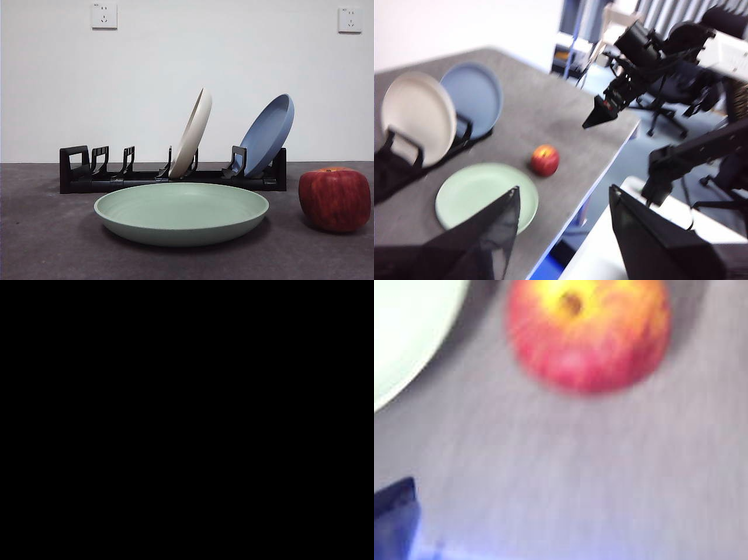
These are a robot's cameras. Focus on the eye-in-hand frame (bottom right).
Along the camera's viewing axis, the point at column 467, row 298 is 334 millimeters out.
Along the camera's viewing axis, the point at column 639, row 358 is 248 millimeters out.
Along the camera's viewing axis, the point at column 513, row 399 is 324 millimeters out.
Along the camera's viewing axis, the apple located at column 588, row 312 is 248 millimeters out.
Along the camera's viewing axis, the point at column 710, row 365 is 293 millimeters out.
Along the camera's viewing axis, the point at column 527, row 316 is 258 millimeters out.
